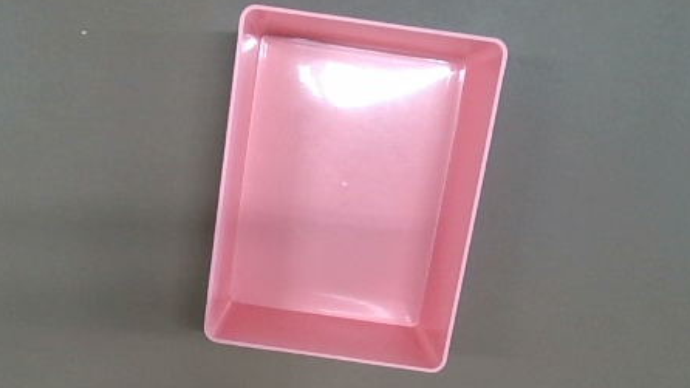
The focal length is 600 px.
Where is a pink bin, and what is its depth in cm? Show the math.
Position in the image: (361, 121)
Edge pixels: (328, 356), (375, 22)
Size in the image = sqrt((375 - 328)^2 + (356 - 22)^2) = 337 px
Physical size: about 32.8 cm
Depth = focal length * physical size / size in the image = 600 * 32.8 / 337 = 58.4 cm
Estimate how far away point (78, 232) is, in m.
0.681
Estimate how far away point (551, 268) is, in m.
0.665
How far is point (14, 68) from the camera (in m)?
0.647
